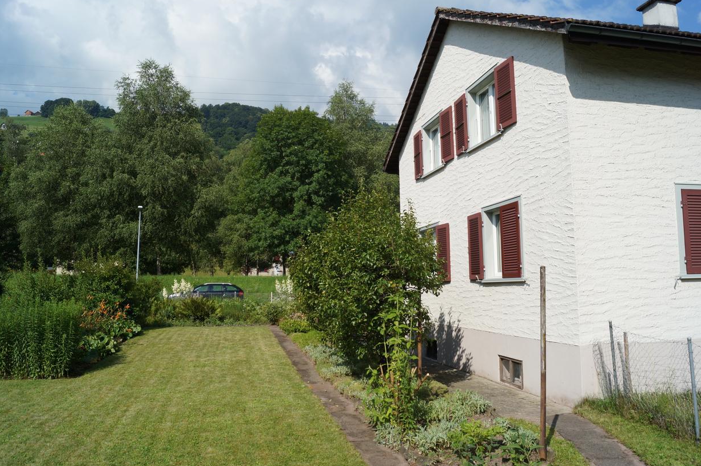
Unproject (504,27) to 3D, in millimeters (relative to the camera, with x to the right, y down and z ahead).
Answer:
(2950, -3940, 10235)

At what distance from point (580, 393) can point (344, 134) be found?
43570 millimetres

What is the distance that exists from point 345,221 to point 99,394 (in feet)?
18.3

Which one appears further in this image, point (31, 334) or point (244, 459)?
point (31, 334)

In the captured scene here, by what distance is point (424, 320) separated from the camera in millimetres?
10063

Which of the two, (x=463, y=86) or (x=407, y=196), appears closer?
(x=463, y=86)

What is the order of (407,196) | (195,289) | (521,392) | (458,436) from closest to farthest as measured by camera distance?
(458,436)
(521,392)
(407,196)
(195,289)

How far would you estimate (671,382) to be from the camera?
7.97 m

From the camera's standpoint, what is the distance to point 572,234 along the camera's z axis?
7.99 meters

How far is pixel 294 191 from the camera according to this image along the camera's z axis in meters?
42.8

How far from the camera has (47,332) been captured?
11327mm

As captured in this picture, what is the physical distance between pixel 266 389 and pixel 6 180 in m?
51.1

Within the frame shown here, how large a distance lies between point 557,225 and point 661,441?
11.0ft

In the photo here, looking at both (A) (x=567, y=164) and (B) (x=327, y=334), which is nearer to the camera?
(A) (x=567, y=164)

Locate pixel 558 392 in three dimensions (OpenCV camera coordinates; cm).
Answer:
(316, 241, 812)

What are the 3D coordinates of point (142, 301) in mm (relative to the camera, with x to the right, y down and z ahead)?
(-8012, 2633, 20508)

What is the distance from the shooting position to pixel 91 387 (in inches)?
410

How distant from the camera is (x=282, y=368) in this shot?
12.6m

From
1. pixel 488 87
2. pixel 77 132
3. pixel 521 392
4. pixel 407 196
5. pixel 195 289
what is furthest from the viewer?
pixel 77 132

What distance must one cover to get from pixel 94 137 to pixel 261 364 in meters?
38.6

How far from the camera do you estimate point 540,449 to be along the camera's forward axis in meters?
5.85

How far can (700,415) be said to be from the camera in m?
6.47

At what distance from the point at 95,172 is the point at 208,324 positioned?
23.6 m
